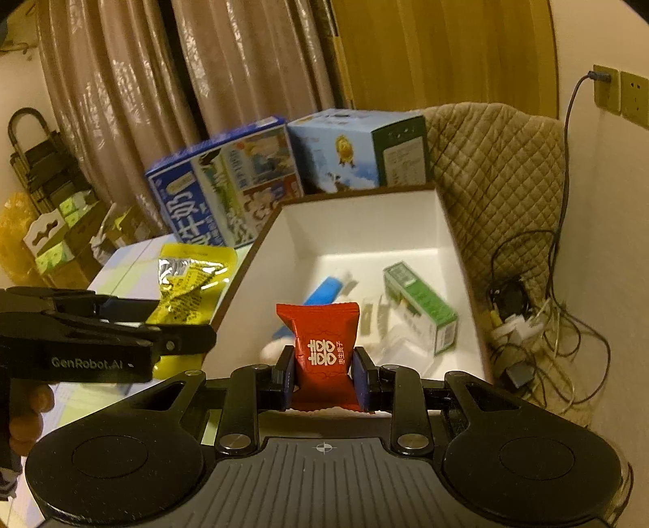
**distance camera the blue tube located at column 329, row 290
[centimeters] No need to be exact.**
43 centimeters

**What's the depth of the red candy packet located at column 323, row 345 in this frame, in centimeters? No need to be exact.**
13 centimeters

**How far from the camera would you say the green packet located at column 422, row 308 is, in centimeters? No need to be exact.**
32 centimeters

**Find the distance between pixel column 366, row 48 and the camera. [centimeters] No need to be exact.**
47 centimeters

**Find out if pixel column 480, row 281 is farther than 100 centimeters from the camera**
no

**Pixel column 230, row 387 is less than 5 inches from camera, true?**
yes

